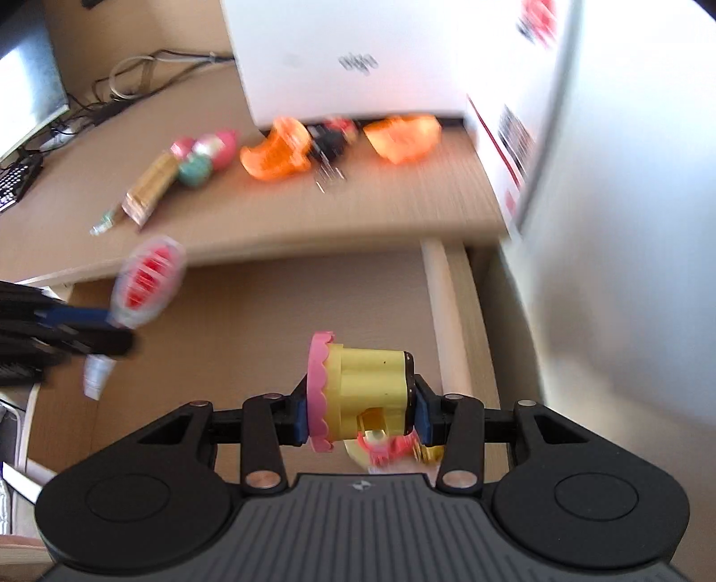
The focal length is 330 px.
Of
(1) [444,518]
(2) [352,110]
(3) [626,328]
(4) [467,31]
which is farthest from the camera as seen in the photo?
(2) [352,110]

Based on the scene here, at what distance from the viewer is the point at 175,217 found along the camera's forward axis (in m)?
0.274

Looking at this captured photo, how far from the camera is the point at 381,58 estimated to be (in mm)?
245

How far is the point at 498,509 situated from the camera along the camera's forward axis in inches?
1.77

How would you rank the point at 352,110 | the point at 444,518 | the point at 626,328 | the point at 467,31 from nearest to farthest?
the point at 444,518 < the point at 626,328 < the point at 467,31 < the point at 352,110

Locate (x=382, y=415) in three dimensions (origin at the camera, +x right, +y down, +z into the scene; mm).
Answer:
(8, 40, 107)

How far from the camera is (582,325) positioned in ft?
0.501

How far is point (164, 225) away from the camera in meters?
0.269

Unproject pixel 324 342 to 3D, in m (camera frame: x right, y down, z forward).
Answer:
(-0.012, 0.016, 0.116)

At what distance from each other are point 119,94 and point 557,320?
2.956 feet

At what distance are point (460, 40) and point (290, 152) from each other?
0.186 m

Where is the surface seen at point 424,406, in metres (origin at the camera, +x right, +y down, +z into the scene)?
(0.020, 0.034, 0.099)

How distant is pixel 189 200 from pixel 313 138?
0.134 metres

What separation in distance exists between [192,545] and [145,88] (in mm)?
865

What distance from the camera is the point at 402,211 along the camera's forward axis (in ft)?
0.806

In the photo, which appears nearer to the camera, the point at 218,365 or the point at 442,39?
the point at 442,39

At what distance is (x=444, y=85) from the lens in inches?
10.27

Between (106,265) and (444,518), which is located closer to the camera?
(444,518)

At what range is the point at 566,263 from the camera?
0.522 ft

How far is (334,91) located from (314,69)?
3.0cm

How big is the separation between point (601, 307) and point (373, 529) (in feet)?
0.498

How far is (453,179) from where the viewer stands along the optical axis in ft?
0.848

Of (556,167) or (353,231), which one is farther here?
(353,231)
